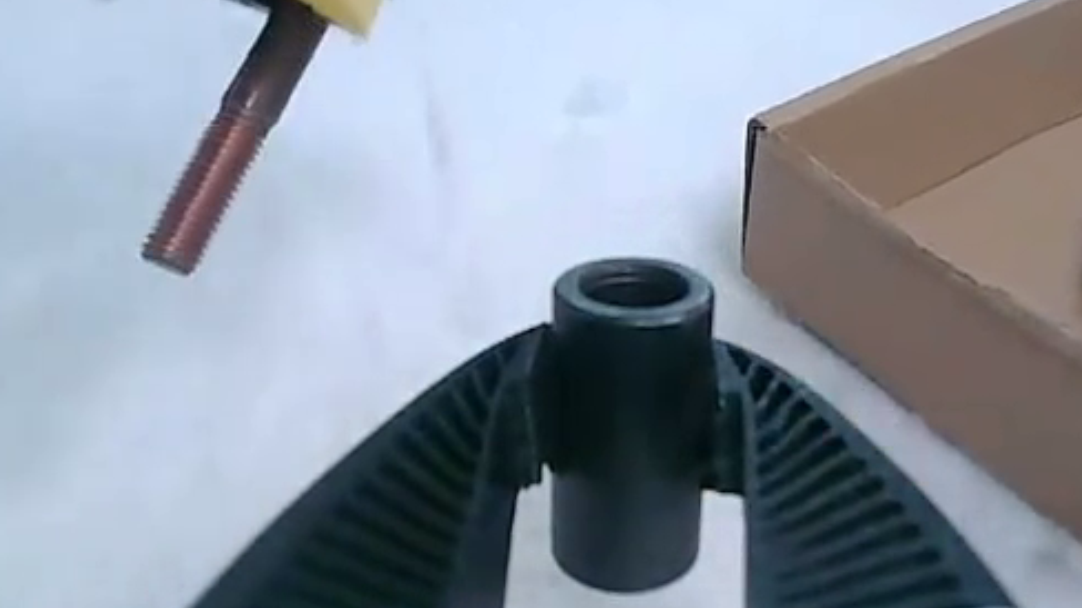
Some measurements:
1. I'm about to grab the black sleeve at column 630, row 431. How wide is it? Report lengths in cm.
2.2 centimeters
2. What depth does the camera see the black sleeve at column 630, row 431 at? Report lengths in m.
0.119 meters
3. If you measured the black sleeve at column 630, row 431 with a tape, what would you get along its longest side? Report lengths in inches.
1.7 inches
